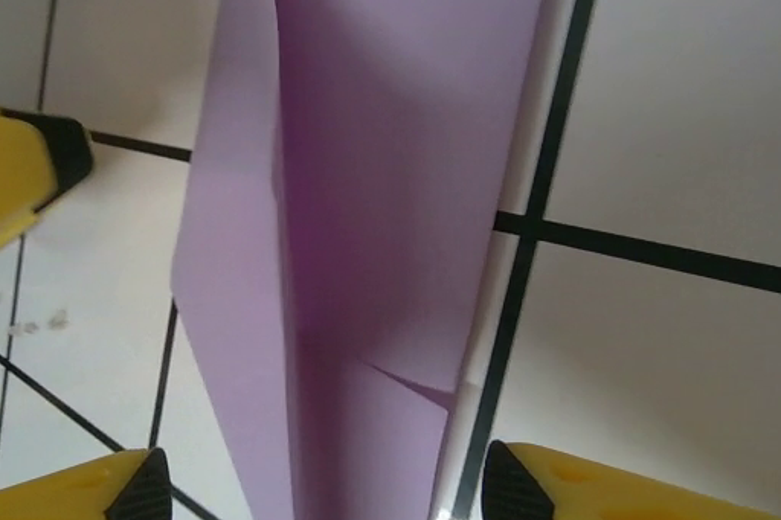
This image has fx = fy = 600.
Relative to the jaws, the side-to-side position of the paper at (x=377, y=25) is 1.2 cm to the right.
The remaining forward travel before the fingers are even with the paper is 8.0 cm.
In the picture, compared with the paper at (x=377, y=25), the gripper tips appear lower.
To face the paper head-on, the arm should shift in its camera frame up.
